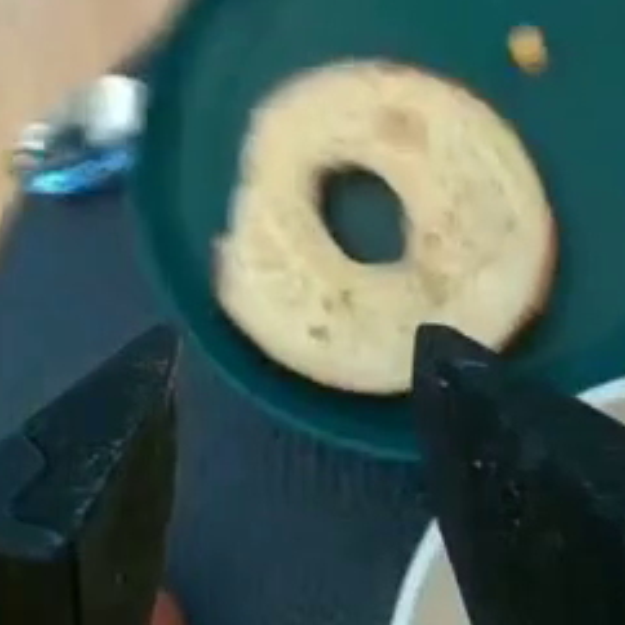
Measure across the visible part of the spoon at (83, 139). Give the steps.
Actual size: about 3.5 cm
Endpoints: (62, 108), (114, 182)
Size in the image = sqrt((114 - 62)^2 + (182 - 108)^2) = 90 px
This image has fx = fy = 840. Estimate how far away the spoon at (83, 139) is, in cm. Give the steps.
Distance = focal length * actual size / size in the image = 840 * 3.5 / 90 = 32.7 cm
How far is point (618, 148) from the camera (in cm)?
23.9
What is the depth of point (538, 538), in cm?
7.3
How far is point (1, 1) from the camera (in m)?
0.38
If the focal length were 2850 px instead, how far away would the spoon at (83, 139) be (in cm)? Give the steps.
Distance = focal length * actual size / size in the image = 2850 * 3.5 / 90 = 110.8 cm
